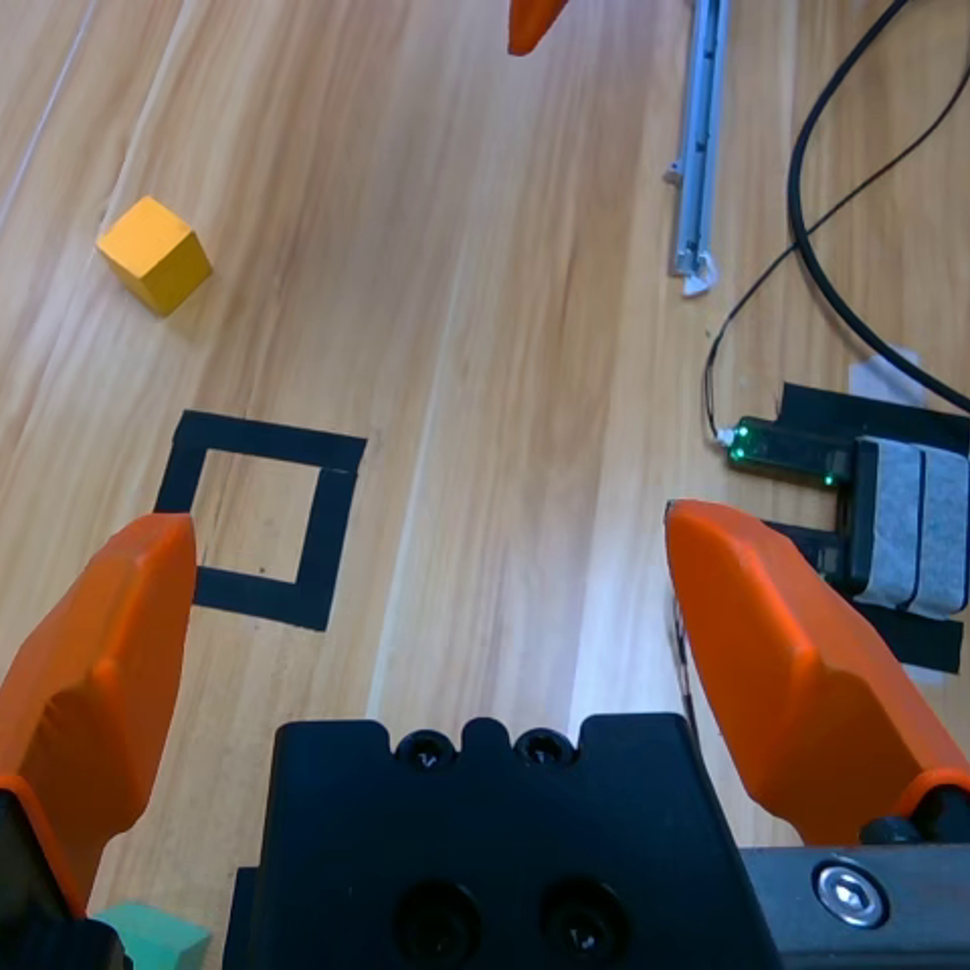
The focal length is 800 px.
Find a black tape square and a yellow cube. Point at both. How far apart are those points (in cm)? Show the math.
Black tape square: pixel (300, 605), depth ≈ 38.9 cm
Yellow cube: pixel (152, 251), depth ≈ 41.8 cm
Gap across the image ≈ 19.9 cm
Depth gap = 41.8 − 38.9 = 2.9 cm
Distance = √(gap across the image² + depth gap²) = √(19.9² + 2.9²) = 20.1 cm
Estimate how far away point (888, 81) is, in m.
0.45
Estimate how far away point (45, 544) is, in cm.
41.3
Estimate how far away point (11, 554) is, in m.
0.41
